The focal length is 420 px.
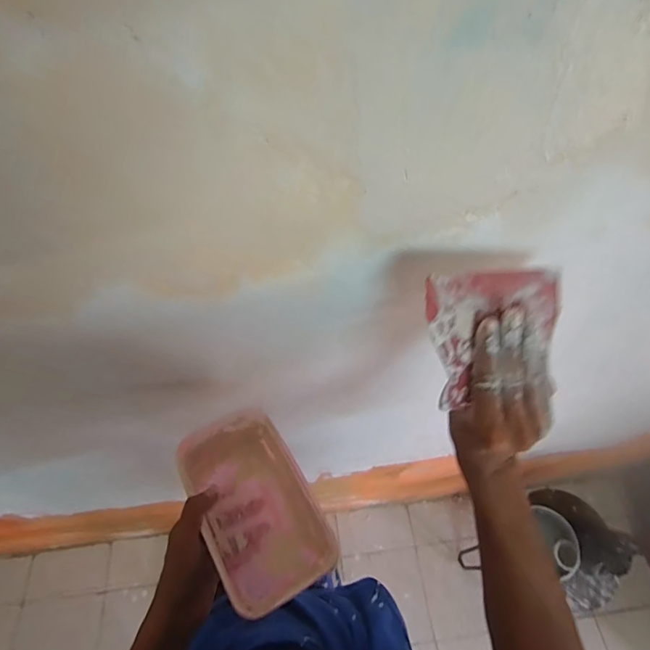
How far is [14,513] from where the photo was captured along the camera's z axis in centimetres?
102.6

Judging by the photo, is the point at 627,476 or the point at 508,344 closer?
the point at 508,344

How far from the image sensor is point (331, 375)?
0.56 m

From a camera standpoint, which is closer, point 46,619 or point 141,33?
point 141,33

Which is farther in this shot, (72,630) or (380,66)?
(72,630)

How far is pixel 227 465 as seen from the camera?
0.52 metres

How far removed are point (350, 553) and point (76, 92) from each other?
1849mm

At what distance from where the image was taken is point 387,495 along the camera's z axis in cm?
169.8

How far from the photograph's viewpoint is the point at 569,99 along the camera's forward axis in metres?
0.24

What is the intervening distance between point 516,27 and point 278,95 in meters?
0.13

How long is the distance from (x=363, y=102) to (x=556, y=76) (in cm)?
10.9

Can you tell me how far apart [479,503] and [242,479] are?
0.27 meters

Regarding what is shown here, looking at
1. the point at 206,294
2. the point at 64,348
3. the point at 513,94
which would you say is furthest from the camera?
the point at 64,348

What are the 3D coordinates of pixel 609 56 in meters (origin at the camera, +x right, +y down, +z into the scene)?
(0.155, -0.147, 0.225)

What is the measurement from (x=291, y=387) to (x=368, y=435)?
51.6cm

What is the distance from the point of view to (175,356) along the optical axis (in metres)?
0.46

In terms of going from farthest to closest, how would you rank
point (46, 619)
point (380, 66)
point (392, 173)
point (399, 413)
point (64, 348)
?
point (46, 619) > point (399, 413) > point (64, 348) > point (392, 173) > point (380, 66)

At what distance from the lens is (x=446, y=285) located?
324 millimetres

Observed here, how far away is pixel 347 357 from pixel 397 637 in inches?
13.56

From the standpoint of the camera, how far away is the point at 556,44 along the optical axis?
216 mm

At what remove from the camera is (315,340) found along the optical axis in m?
0.46

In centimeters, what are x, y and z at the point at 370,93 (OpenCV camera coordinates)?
(2.5, -12.7, 22.5)

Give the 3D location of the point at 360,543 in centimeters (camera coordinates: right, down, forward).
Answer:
(14.2, 87.7, 173.5)
